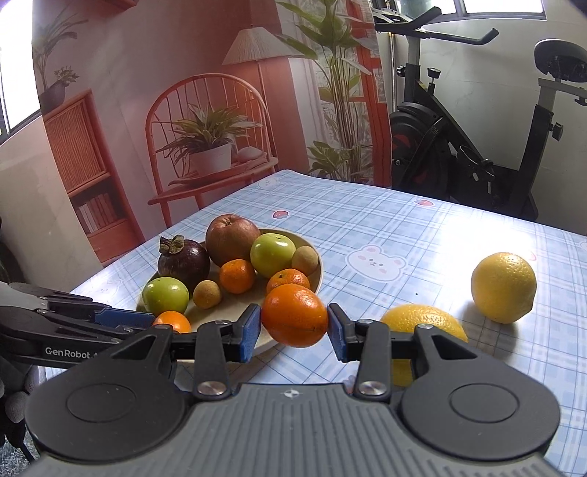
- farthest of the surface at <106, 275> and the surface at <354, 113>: surface at <354, 113>
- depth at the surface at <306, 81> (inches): 33.4
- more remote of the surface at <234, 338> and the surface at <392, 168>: surface at <392, 168>
